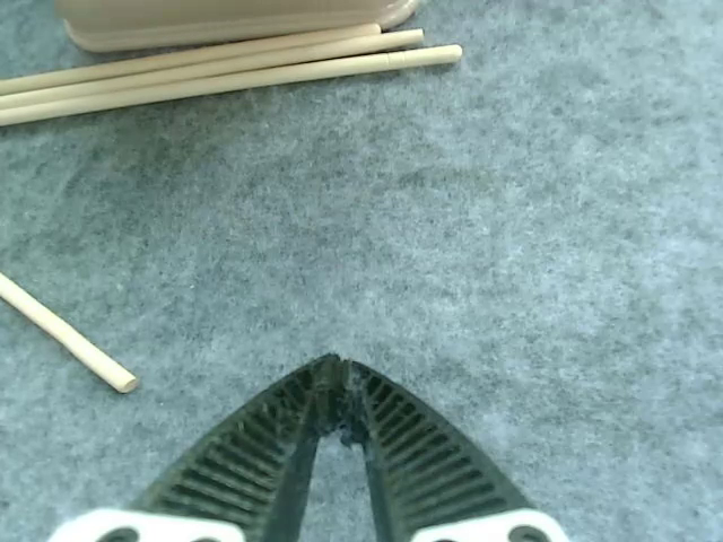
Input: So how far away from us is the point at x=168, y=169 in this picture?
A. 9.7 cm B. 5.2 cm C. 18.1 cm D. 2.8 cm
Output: C
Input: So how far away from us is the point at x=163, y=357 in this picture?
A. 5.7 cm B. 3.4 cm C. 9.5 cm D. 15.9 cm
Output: D
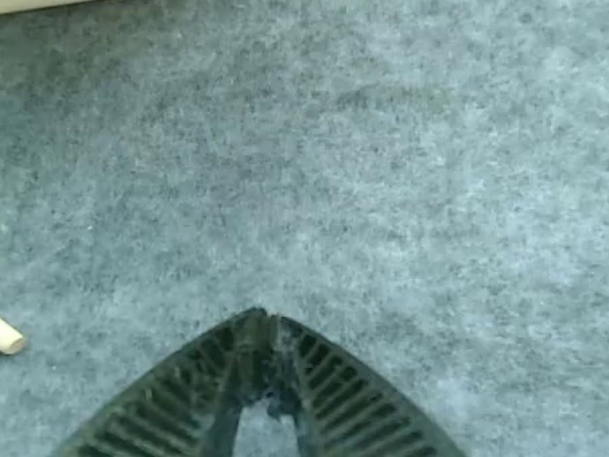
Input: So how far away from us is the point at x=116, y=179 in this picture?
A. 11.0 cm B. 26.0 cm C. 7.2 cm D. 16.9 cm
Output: D
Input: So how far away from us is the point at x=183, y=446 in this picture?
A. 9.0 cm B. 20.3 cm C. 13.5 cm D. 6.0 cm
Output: A
